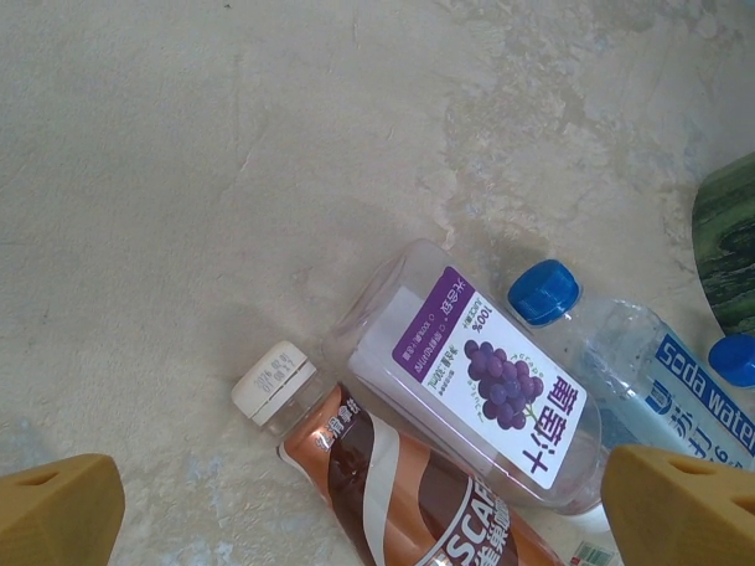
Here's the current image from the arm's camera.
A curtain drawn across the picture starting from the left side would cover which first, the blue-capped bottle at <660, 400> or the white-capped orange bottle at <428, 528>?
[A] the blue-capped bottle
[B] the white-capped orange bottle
[B] the white-capped orange bottle
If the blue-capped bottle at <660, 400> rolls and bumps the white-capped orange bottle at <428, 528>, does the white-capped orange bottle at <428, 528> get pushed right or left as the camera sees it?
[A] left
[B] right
[A] left
